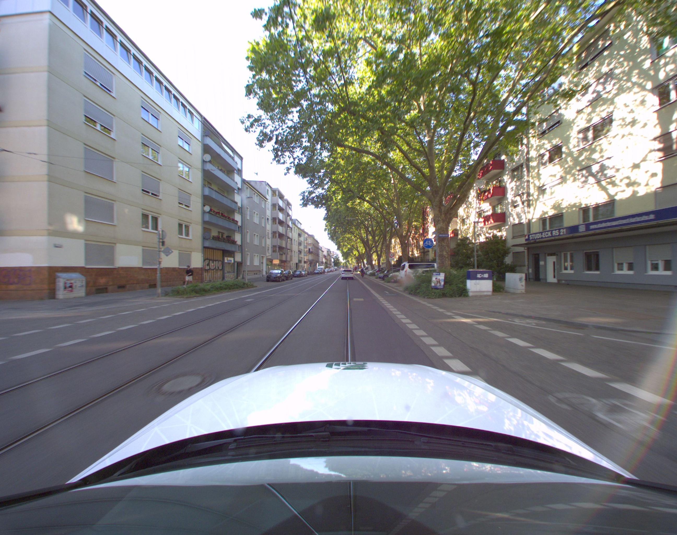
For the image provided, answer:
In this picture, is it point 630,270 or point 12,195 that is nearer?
point 12,195

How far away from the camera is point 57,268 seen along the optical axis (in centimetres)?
1314

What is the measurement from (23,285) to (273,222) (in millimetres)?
41003

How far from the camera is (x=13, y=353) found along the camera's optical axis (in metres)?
4.90

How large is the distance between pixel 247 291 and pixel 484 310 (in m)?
15.3

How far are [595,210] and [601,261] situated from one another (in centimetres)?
368

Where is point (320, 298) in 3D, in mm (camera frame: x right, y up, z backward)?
(-1186, -1638, -12949)

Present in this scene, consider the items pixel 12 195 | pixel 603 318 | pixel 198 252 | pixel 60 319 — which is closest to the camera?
pixel 603 318

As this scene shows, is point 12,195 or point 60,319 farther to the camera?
point 12,195

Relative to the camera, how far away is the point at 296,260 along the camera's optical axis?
7372cm

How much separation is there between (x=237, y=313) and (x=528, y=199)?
26.6m

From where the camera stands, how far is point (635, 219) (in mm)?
13500

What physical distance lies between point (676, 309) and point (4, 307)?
25.7m

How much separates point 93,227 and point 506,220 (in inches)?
1352

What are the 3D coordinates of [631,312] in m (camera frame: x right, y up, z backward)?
(9.20, -1.46, -8.10)

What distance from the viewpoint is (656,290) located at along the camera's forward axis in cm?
1310

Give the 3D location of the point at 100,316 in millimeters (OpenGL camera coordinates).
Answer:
(-8382, -1716, -8756)

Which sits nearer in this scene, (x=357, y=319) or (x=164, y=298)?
(x=357, y=319)

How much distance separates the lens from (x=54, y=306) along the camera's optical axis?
11.3m

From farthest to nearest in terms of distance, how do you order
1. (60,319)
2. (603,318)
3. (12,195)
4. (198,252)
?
(198,252)
(12,195)
(60,319)
(603,318)

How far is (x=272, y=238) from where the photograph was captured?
50.4 meters

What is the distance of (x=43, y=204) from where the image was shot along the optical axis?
12.9 m

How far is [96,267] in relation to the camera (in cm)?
1534
